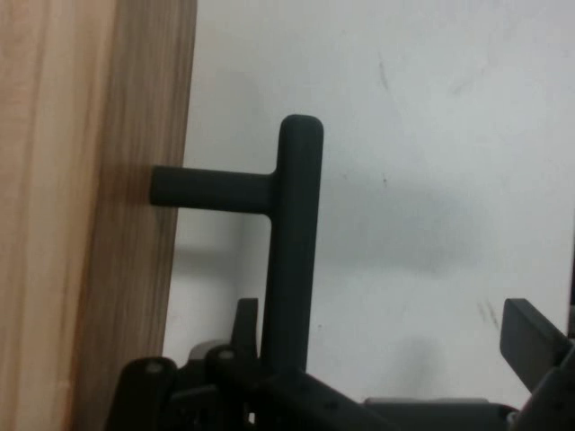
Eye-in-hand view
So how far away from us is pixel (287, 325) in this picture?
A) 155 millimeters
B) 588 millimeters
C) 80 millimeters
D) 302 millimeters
A
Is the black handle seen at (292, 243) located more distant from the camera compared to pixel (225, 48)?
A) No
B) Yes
A
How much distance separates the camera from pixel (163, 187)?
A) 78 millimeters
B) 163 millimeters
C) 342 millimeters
B
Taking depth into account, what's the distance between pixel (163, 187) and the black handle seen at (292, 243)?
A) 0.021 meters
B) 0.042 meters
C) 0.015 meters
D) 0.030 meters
B
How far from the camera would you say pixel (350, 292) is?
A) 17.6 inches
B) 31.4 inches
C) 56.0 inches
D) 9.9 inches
D
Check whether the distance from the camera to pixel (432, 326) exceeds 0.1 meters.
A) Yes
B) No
A
